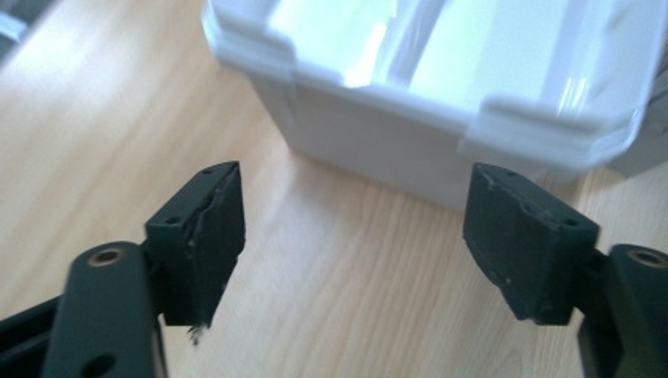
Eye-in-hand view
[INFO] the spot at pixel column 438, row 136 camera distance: 6 in
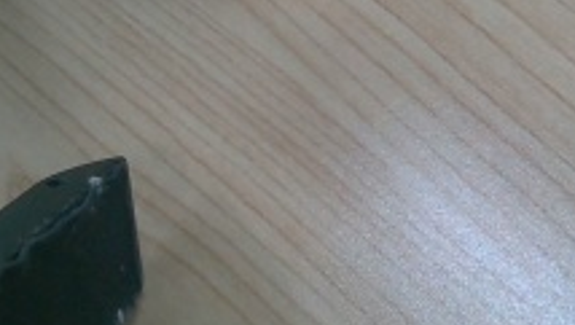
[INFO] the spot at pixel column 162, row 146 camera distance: 4 in
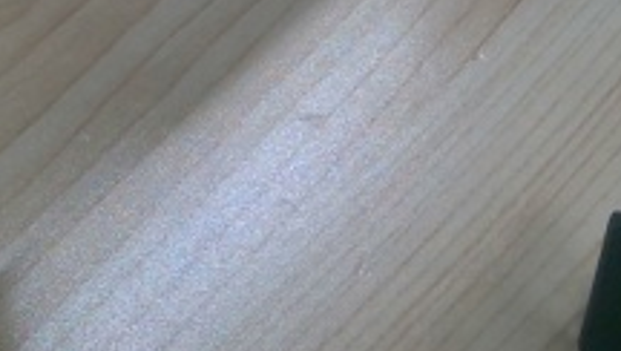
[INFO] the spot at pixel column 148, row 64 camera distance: 5 in
